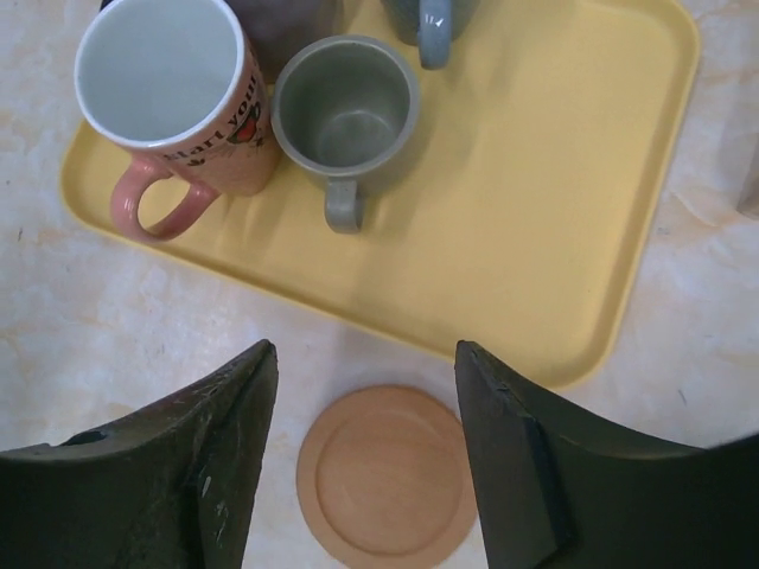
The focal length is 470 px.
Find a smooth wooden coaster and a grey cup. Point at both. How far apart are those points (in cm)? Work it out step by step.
Smooth wooden coaster: pixel (386, 494), depth ≈ 22.4 cm
Grey cup: pixel (346, 94), depth ≈ 23.5 cm
Offset across the image ≈ 20.0 cm
Depth offset = 23.5 − 22.4 = 1.1 cm
Straight-line distance = √(offset across the image² + depth offset²) = √(20.0² + 1.1²) = 20.0 cm
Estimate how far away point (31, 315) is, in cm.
26.0
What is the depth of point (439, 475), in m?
0.223
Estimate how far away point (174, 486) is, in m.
0.074
